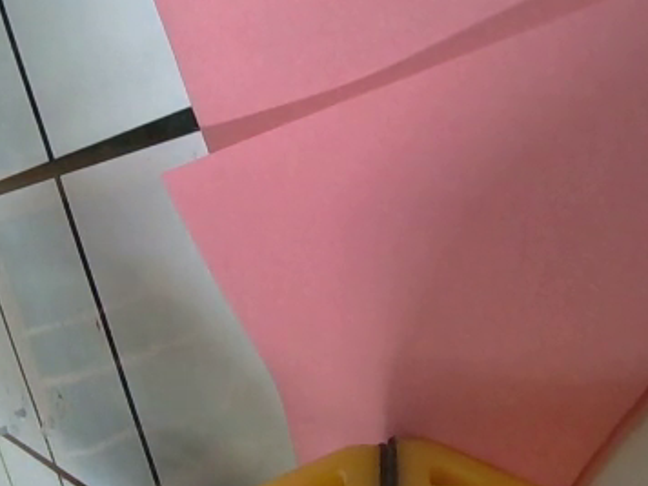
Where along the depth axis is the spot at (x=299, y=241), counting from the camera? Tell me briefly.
The camera is 101 mm from the spot at (x=299, y=241).

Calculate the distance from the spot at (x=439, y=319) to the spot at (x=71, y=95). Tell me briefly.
Roughly 100 mm in a straight line.

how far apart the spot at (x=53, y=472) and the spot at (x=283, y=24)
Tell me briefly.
approx 233 mm

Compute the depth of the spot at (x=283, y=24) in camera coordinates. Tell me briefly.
About 89 mm.

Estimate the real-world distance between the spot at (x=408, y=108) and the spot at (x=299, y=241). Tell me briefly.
It's about 31 mm.

